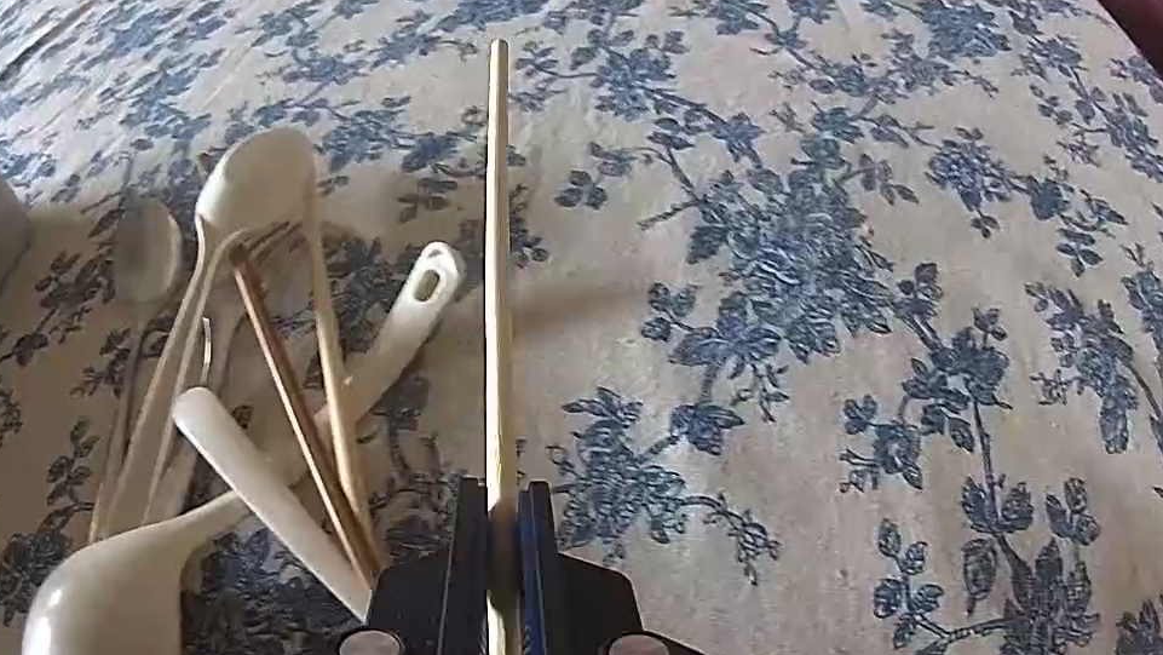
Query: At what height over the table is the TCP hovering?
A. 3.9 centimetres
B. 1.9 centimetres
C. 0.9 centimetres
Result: A
